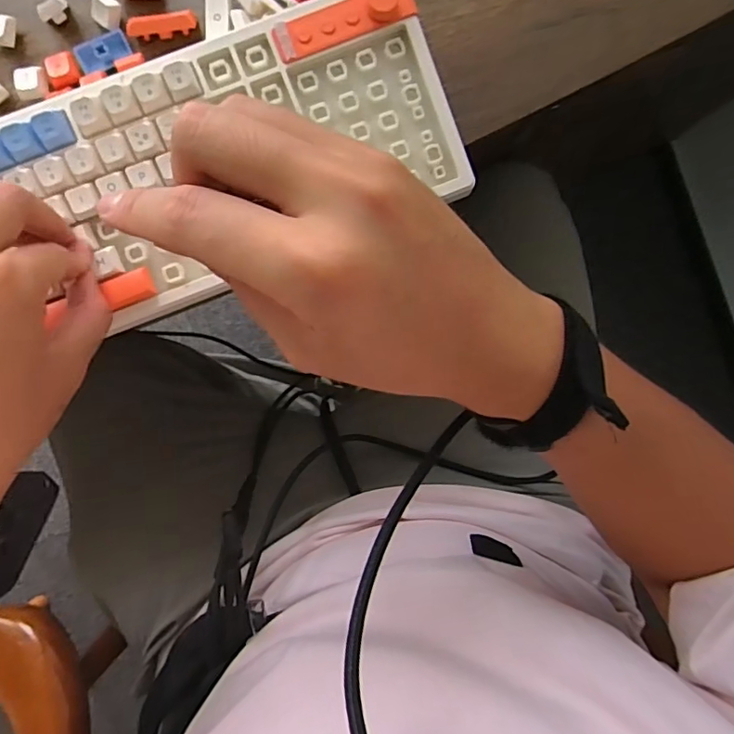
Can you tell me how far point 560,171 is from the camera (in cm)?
150.0

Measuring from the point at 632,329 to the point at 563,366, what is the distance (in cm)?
146.1

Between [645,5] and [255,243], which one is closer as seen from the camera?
[255,243]

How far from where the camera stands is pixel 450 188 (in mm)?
335

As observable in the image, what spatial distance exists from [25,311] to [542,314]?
22.4 centimetres

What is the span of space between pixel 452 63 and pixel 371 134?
79 mm

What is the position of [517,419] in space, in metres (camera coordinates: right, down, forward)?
(0.065, 0.023, 0.222)

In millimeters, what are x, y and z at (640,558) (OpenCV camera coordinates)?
(165, 115, 309)

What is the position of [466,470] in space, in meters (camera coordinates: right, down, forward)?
(0.093, 0.096, 0.485)

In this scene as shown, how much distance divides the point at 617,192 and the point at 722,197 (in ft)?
1.154

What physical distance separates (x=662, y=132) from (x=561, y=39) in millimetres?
996

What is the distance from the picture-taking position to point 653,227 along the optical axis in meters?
1.266

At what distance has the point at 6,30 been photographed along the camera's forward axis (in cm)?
33.9

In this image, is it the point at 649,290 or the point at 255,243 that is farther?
the point at 649,290

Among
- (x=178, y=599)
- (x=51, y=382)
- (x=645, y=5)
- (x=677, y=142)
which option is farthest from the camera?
(x=677, y=142)

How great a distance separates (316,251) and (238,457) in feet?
1.358

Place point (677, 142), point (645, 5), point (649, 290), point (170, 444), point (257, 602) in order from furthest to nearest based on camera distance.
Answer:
1. point (649, 290)
2. point (677, 142)
3. point (170, 444)
4. point (257, 602)
5. point (645, 5)

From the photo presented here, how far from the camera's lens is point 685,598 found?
0.296 meters

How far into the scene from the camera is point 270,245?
15.4cm

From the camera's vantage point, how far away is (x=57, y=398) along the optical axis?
26.6 cm

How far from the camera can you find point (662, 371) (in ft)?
4.857

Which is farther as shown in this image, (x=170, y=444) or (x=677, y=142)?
(x=677, y=142)

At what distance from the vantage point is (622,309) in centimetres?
148.8
